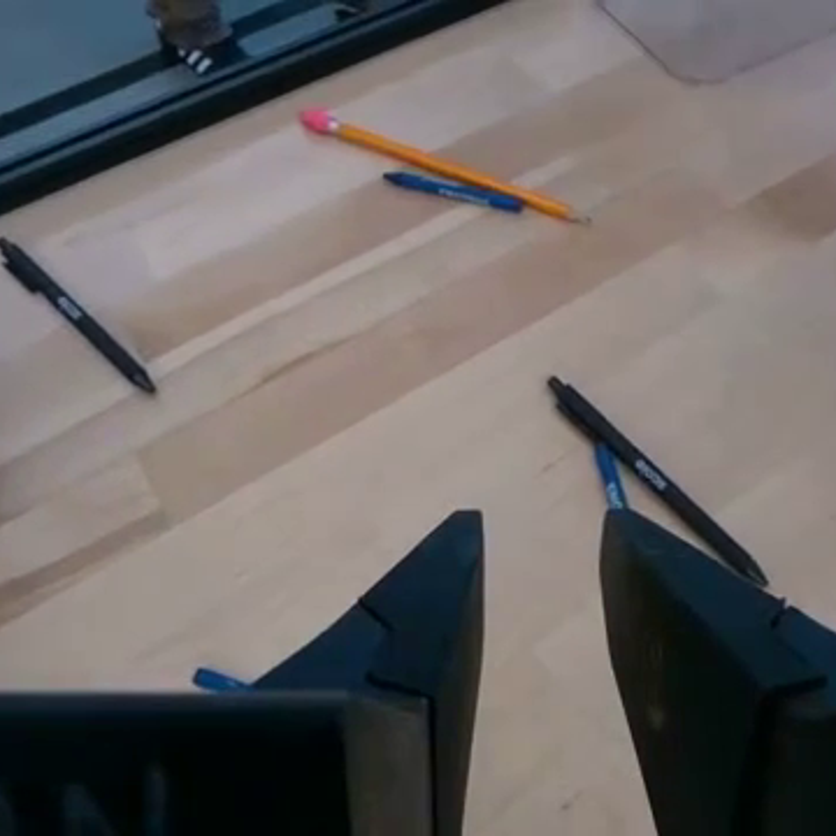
### Does the pen seen at (x=609, y=474) lie closer than 120 millimeters to the tips of the claw?
(A) Yes
(B) No
B

### I need the approach-axis distance from the fingertips to the pencil seen at (x=512, y=193).
(A) 774 millimeters
(B) 385 millimeters
B

